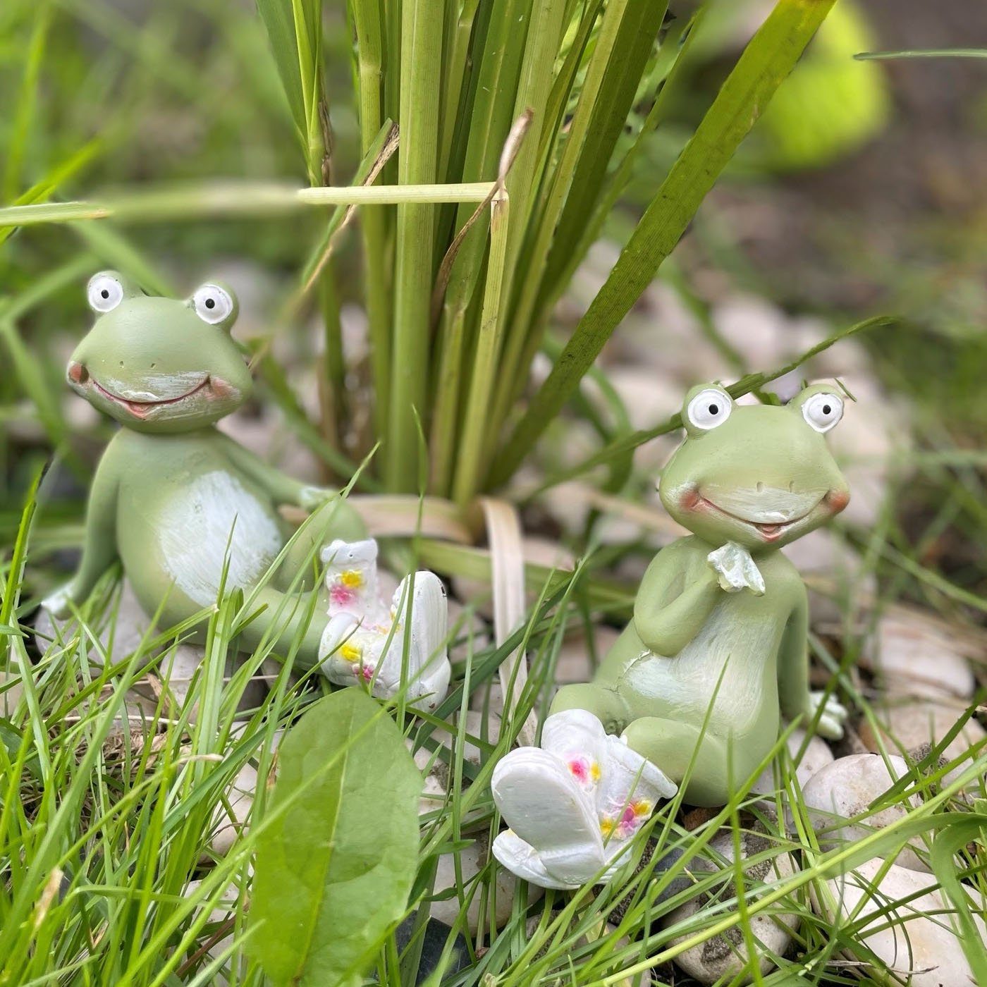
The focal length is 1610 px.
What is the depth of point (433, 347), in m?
0.349
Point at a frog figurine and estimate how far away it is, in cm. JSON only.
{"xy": [689, 646], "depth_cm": 29.9}
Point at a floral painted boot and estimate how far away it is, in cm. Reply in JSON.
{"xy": [572, 802], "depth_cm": 27.3}
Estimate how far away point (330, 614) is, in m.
0.310
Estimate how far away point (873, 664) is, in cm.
36.5
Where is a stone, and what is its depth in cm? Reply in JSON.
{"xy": [856, 799], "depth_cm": 31.0}
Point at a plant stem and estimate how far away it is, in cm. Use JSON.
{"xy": [483, 362], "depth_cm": 33.1}
